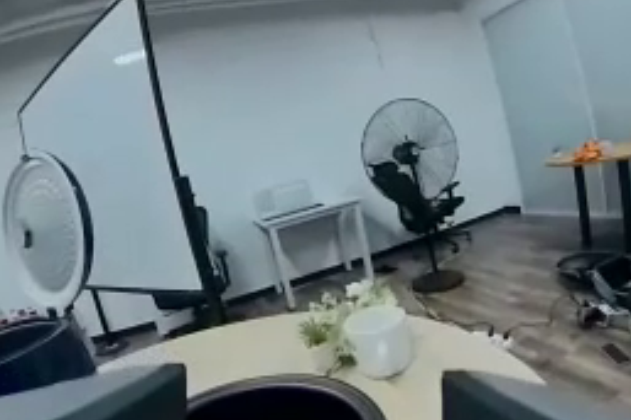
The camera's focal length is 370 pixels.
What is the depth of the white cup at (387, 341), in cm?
54.9
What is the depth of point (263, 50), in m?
3.427
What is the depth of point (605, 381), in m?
1.167
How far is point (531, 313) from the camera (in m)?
1.891
